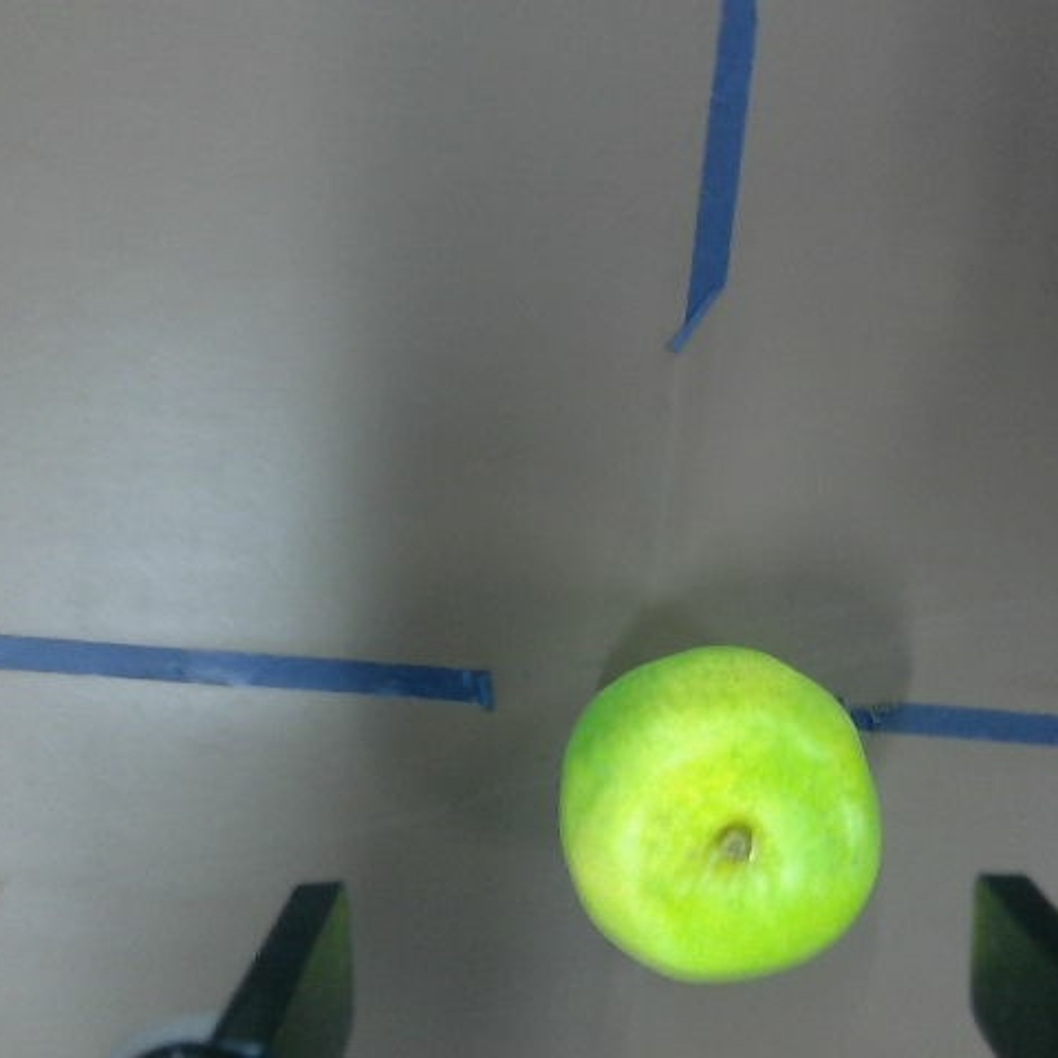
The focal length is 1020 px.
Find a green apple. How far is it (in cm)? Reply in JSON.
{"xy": [717, 799], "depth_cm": 23.4}
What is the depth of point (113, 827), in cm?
29.7
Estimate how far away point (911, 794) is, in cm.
30.4
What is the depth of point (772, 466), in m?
0.283
